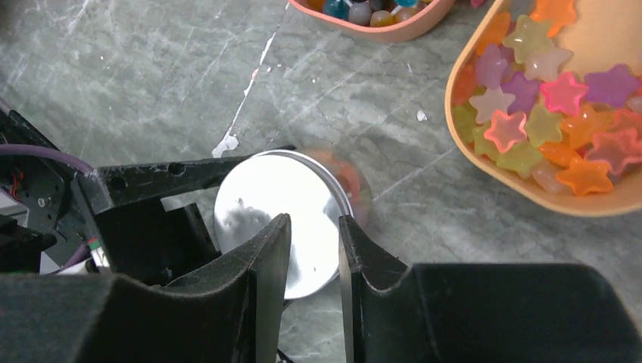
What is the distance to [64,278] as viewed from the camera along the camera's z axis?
34 millimetres

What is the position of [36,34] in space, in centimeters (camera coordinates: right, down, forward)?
(-28.6, -14.3, 32.0)

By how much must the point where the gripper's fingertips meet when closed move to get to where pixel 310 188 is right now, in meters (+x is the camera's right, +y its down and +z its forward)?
(-0.003, -0.014, 0.018)

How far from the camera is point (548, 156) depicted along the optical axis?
16.5 centimetres

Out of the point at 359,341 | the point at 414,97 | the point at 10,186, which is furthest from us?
the point at 10,186

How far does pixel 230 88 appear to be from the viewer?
0.25m

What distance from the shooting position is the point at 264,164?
6.84 inches

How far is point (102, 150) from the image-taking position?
12.47 inches

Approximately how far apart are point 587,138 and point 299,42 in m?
0.17

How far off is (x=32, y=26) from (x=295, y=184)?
0.35m

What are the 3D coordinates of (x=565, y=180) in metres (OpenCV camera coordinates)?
(0.119, 0.000, 0.162)

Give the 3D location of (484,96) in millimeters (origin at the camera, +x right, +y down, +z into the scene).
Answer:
(82, -44, 170)

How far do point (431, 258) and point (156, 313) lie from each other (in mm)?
199

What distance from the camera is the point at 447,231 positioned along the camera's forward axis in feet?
0.69

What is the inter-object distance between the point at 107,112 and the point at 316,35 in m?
0.22

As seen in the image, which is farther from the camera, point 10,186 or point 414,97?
point 10,186

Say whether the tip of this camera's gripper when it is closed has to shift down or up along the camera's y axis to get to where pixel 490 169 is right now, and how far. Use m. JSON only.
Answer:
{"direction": "up", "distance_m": 0.023}

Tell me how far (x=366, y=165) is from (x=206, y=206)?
0.15 m

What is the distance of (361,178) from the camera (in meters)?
0.22

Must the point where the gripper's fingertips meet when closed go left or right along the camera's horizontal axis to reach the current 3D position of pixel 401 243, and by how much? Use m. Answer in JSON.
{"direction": "right", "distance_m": 0.056}

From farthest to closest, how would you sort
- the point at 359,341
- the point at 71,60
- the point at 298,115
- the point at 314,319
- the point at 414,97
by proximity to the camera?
the point at 71,60
the point at 314,319
the point at 298,115
the point at 414,97
the point at 359,341

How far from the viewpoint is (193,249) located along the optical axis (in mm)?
230

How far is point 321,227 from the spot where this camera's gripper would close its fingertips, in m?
0.02

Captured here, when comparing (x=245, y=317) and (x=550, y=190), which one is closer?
(x=245, y=317)

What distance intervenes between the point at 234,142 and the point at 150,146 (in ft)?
0.30

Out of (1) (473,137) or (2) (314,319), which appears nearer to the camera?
(1) (473,137)

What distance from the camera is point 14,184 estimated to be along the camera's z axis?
36.0 cm
